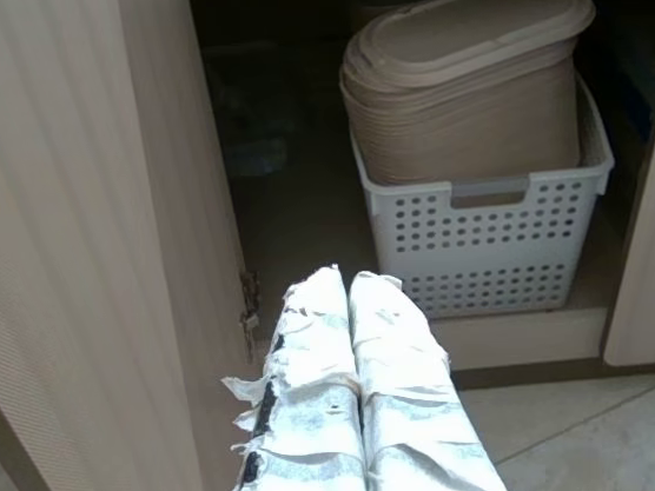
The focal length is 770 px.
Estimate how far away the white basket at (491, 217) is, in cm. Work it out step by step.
True size ~ 24.2 cm
Edge pixels: (378, 250), (606, 184)
Size in the image = sqrt((606 - 378)**2 + (250 - 184)**2) = 237 px
Depth = focal length * true size / size in the image = 770 * 24.2 / 237 = 78.6 cm
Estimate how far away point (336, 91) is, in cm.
121.9
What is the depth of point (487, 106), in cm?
74.6
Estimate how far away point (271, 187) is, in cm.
111.7
